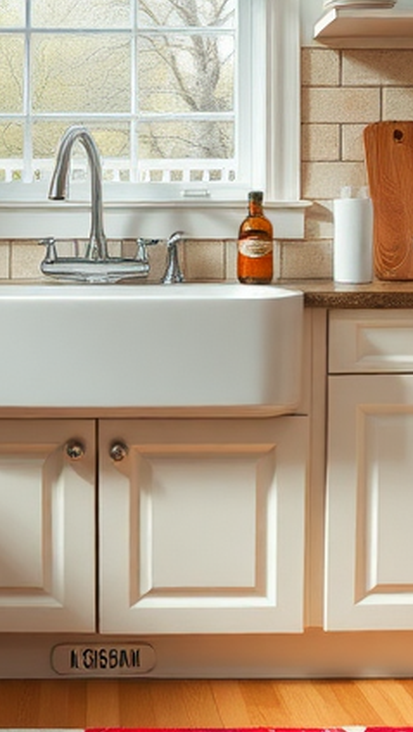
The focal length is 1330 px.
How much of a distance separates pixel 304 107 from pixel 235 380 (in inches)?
38.8

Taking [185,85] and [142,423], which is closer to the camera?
[142,423]

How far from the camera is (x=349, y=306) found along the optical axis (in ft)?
9.02

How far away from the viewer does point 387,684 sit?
2.87 meters

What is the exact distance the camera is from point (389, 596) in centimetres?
280

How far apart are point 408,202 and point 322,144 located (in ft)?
0.83

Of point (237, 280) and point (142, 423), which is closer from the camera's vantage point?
point (142, 423)

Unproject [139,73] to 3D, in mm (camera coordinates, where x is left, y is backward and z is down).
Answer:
(170, -3350, -727)

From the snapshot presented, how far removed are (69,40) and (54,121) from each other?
205 mm

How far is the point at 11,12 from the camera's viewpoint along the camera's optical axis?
3323 millimetres

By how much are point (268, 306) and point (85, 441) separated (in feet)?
1.51

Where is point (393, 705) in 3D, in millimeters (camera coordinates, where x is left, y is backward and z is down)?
(-379, -2731, 693)

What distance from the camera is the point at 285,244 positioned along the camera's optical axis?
3300mm

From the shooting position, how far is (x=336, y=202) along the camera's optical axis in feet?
10.4

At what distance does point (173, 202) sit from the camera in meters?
3.26

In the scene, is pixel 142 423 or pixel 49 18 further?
pixel 49 18

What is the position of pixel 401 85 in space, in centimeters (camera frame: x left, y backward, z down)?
(-47, -332, -68)

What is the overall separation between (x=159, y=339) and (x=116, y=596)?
0.55 metres

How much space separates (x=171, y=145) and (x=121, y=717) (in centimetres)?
146

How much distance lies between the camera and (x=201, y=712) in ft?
8.66

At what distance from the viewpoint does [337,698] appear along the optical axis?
2765 mm
